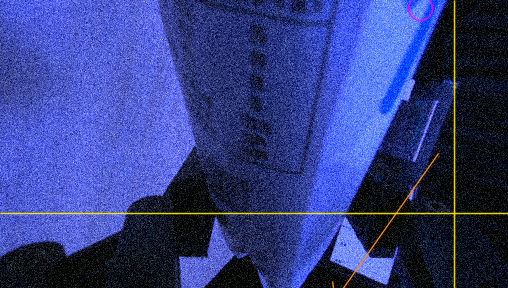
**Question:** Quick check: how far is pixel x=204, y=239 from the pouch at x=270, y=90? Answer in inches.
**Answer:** 2.2

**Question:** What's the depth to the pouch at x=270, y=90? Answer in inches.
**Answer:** 1.7

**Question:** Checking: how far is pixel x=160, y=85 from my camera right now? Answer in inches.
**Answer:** 8.1

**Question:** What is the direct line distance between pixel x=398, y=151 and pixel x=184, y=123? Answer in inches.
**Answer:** 47.7

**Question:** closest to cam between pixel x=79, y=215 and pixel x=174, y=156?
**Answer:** pixel x=79, y=215

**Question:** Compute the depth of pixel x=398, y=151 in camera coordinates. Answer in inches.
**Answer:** 47.6

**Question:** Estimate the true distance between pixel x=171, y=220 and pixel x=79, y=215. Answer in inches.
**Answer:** 5.8

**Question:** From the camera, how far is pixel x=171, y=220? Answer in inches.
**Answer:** 2.5

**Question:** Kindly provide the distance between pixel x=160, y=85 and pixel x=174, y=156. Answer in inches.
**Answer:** 2.8

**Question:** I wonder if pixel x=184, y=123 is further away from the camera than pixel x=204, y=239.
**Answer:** yes

